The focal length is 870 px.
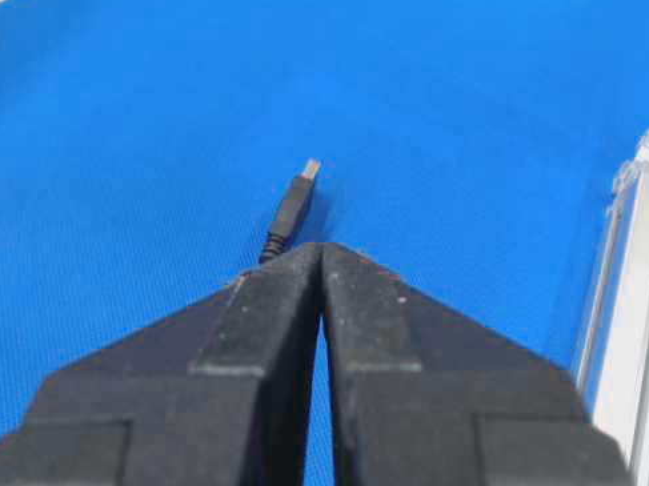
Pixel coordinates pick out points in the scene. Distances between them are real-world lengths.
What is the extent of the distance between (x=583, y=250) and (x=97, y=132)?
0.18m

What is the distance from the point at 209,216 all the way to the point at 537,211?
4.81 inches

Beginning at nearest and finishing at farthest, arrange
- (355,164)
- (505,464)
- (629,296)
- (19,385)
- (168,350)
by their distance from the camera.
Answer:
1. (505,464)
2. (168,350)
3. (19,385)
4. (629,296)
5. (355,164)

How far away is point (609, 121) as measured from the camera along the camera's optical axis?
36.1cm

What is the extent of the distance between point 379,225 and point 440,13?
0.13 metres

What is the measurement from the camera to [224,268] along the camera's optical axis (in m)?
0.28

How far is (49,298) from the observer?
25.8 cm

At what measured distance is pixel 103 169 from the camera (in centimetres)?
29.3

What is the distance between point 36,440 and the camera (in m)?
0.07

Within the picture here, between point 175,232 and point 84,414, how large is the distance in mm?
211

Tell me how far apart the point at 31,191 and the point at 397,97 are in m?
0.14

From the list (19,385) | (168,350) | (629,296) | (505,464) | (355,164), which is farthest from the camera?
(355,164)

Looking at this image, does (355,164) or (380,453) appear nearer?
(380,453)

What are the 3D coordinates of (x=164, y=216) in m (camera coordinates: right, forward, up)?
(-0.053, 0.285, 0.009)

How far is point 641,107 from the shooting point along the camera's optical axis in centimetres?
37.0

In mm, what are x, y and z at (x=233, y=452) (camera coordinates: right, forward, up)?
(-7, 69, -17)

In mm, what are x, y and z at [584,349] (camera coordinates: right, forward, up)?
(82, 274, -34)

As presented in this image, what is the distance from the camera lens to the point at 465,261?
30.0 centimetres

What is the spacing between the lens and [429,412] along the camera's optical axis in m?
0.07

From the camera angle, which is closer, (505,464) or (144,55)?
(505,464)

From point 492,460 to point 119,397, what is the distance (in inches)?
1.27

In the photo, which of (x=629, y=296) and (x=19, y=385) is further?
(x=629, y=296)

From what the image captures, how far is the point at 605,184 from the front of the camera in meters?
0.34
